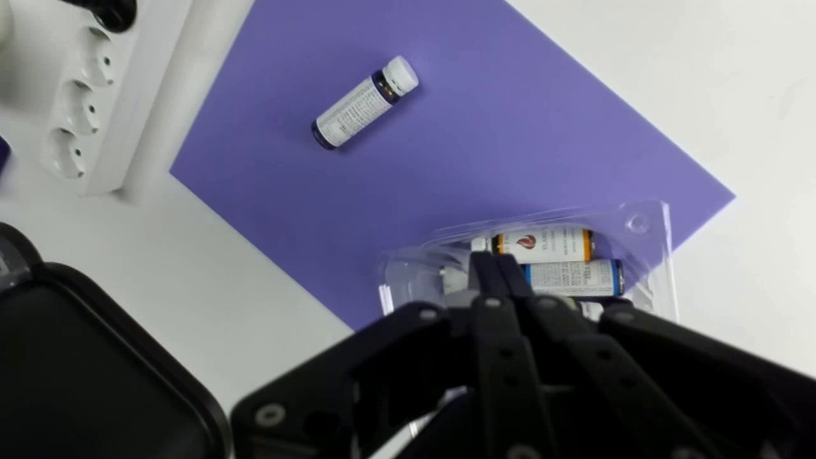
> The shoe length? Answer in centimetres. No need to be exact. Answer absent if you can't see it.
absent
> Compared to 4 centimetres, is the single white-capped bottle wider? Answer absent if you can't see it.
No.
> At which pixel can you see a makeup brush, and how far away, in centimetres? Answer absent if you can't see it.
absent
